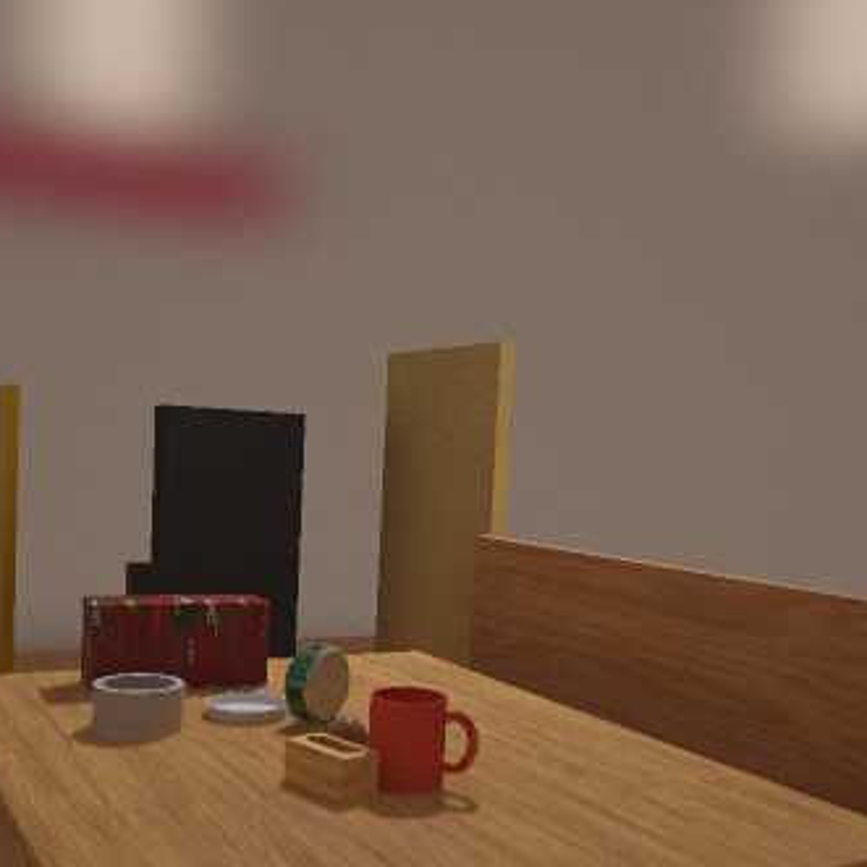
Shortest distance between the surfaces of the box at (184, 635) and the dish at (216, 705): 3.7 in
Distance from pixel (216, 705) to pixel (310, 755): 12.1 in
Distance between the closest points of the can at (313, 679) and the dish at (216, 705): 0.5 in
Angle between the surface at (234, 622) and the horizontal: 90°
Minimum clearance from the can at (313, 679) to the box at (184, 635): 6.0 in
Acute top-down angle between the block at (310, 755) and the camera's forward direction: 44°
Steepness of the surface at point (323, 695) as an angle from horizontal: 90°
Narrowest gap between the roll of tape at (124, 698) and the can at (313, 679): 4.2 in
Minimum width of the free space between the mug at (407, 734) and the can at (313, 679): 6.5 in
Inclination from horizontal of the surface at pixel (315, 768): 89°
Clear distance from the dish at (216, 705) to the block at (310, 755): 7.1 in
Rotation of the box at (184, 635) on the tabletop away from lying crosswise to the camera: 27°
